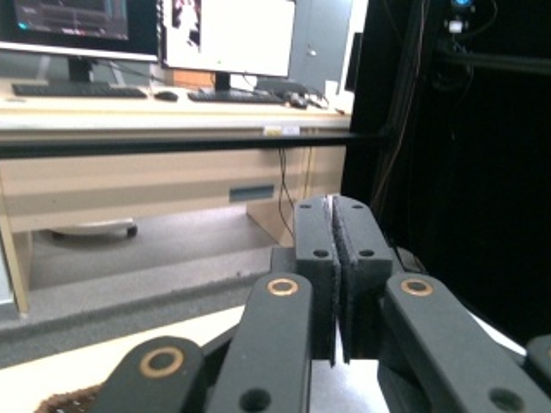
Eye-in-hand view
- How far does the camera sit from the spot at pixel 283,40? Tell me briefly.
- Somewhere near 6.0 feet.
- From this vantage point, how far off is the spot at pixel 95,40? Tell me briefly.
- Close to 5.0 feet.
- Report the depth value at the spot at pixel 9,376. Tell me briefly.
- Maybe 1.5 feet.
- Which is the more distant of the spot at pixel 477,50 and the spot at pixel 291,107? Tell me briefly.
- The spot at pixel 291,107 lies farther out.
- I want to know how far the spot at pixel 390,73 is from the camera. Tell me briefly.
- Somewhere near 4.7 feet.
